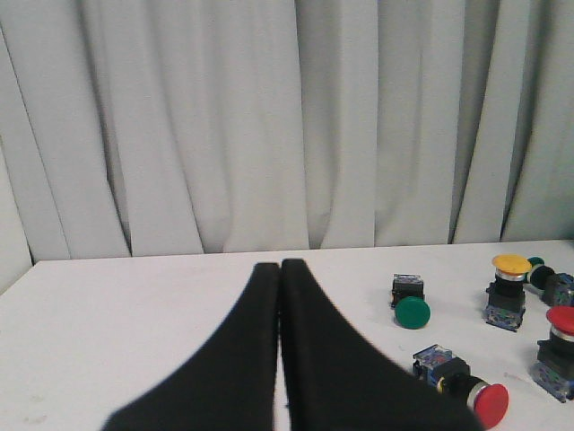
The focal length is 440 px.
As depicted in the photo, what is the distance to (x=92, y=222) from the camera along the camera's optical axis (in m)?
0.678

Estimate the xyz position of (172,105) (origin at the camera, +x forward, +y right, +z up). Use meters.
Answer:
(0.620, -0.161, 0.126)

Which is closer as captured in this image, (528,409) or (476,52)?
(528,409)

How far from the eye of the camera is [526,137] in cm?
65.8

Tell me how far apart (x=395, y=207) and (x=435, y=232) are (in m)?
0.075

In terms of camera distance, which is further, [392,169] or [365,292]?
[392,169]

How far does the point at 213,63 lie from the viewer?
60.0 cm

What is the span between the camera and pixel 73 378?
44.8 cm

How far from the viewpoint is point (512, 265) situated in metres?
0.484

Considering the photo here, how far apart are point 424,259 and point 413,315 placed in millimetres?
191

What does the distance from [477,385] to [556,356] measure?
10.4cm

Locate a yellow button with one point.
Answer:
(508, 289)

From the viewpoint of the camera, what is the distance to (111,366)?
462 millimetres

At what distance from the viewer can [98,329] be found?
527 millimetres

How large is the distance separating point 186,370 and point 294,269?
51 millimetres

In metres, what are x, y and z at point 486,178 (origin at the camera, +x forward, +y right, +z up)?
(0.662, 0.298, 0.026)

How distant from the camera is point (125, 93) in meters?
0.599

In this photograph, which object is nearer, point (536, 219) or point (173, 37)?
point (173, 37)
